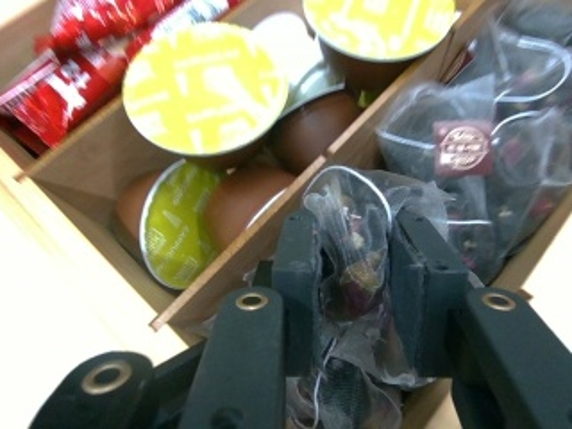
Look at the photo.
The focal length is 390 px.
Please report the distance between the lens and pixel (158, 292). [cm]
13.6 cm
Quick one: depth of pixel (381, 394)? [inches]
3.7 in
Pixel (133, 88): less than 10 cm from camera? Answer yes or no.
no
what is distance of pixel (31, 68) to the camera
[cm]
17.1 cm
